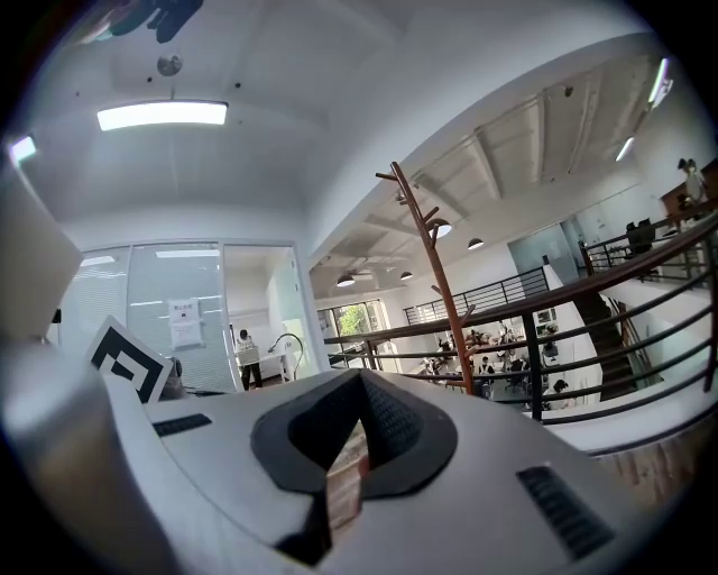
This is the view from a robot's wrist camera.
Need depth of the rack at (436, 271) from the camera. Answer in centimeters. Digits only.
56.2

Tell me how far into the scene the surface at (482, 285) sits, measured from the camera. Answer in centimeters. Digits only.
519.4

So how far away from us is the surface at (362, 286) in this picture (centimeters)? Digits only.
593.1

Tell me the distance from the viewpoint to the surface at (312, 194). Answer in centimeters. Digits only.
225.4

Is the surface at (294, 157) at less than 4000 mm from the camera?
Yep

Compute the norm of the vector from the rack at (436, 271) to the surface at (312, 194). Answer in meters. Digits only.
2.333

